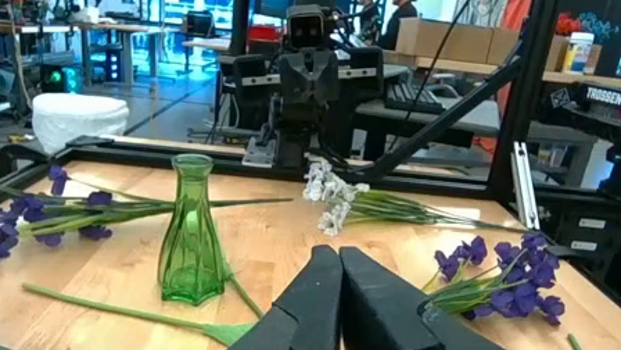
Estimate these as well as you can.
Need depth of pixel (519,296) from the camera. (in inches)

about 16.1 in

Need depth of pixel (31,274) from the camera. (in inches)

about 16.0 in

Need depth of pixel (119,304) from the camera. (in inches)

about 15.0 in

Need depth of pixel (210,78) from the camera. (in inches)

about 185.6 in

Need depth of pixel (225,256) from the camera. (in inches)

about 18.9 in

